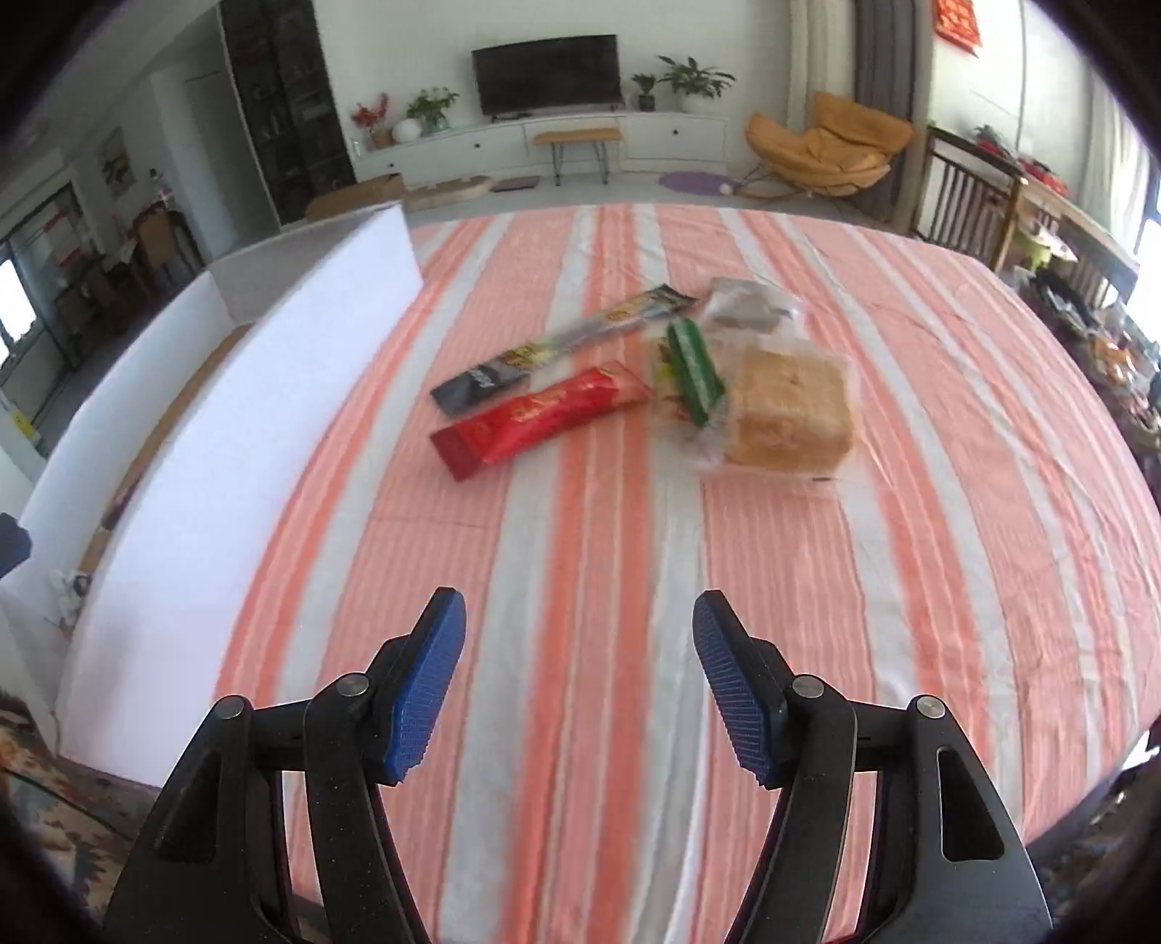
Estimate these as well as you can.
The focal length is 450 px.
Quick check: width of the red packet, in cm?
2.4 centimeters.

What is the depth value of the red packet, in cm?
21.8 centimeters.

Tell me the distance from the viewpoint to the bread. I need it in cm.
18.5 centimeters.

